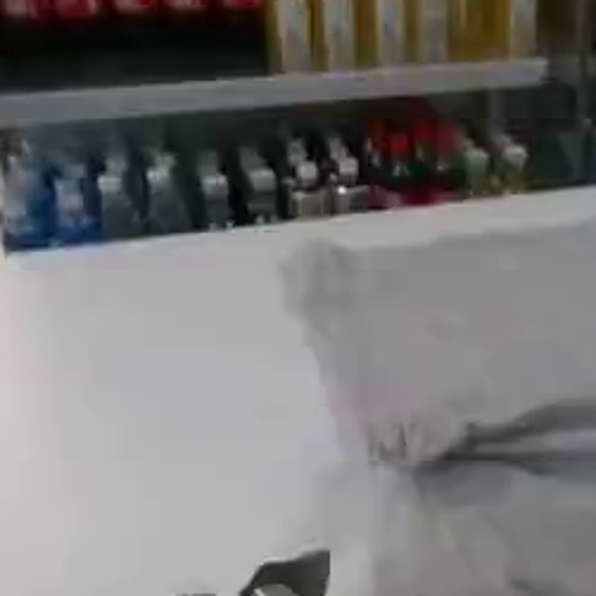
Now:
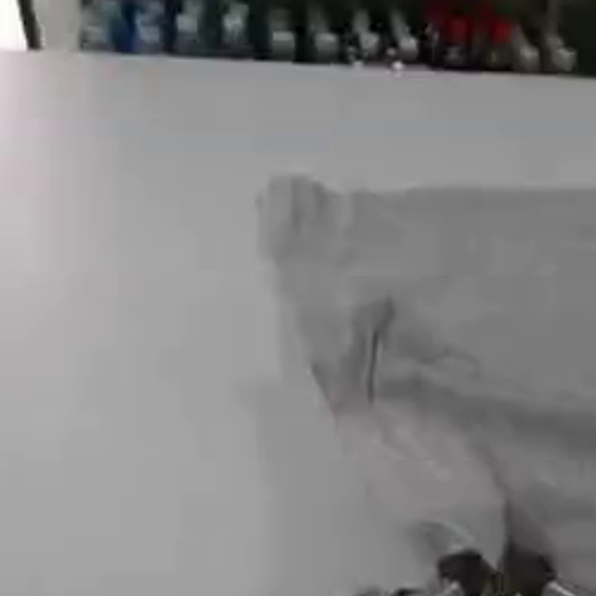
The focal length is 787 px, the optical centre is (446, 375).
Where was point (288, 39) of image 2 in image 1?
[220, 182]
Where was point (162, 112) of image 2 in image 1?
[22, 329]
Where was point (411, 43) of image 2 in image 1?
[351, 166]
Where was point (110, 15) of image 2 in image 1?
[28, 187]
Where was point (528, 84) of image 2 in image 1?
[485, 209]
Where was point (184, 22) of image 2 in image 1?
[107, 183]
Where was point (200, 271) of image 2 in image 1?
out of view
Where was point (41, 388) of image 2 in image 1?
out of view
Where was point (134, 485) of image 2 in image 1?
out of view
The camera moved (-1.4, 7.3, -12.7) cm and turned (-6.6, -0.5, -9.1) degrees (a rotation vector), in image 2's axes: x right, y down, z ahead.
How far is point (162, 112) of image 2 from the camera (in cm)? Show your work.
Same point in image 1: (22, 329)
Lens distortion: small
Corrected for the turn = (22, 329) rotated by (6.6, 0.5, 9.1) degrees = (43, 170)
Shift in x = 43 - 162 = -119 px
Pixels from centre = 43 - 446 = -403 px
Depth = (focal length * move right - pixels from centre * move ahead) / shift = (787 * (-1.4) - (-403) * (-12.7)) / (-119) = (-1101.8 - 5118.1) / (-119) = -6219.9 / (-119) = 52.3 cm
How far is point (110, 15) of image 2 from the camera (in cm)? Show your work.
Same point in image 1: (28, 187)
Lens distortion: small
Corrected for the turn = (28, 187) rotated by (6.6, 0.5, 9.1) degrees = (64, 23)
Shift in x = 64 - 110 = -46 px
Pixels from centre = 64 - 446 = -382 px
Depth = (focal length * move right - pixels from centre * move ahead) / shift = (787 * (-1.4) - (-382) * (-12.7)) / (-46) = (-1101.8 - 4851.4) / (-46) = -5953.2 / (-46) = 129.4 cm
